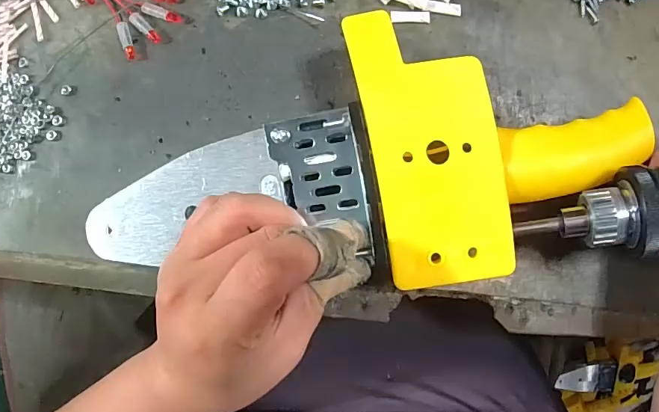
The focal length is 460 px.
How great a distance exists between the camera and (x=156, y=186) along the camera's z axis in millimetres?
231

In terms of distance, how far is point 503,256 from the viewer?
200 mm

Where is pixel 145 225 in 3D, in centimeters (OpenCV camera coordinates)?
(-9.9, 1.0, 23.3)

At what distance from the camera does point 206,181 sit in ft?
0.749

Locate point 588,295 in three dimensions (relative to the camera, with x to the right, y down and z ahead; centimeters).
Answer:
(15.8, 4.4, 23.9)

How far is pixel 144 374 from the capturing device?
20.8 centimetres

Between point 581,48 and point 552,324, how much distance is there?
0.533 feet

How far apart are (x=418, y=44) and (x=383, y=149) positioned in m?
0.085

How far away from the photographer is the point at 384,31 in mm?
198

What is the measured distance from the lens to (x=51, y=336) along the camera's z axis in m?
1.078

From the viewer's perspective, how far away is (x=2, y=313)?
3.483 ft

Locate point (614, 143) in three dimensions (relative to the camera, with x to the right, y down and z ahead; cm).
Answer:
(14.7, -3.6, 19.9)

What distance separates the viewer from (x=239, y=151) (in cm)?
22.7

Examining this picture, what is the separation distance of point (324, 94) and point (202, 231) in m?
0.106

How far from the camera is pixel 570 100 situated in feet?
0.793
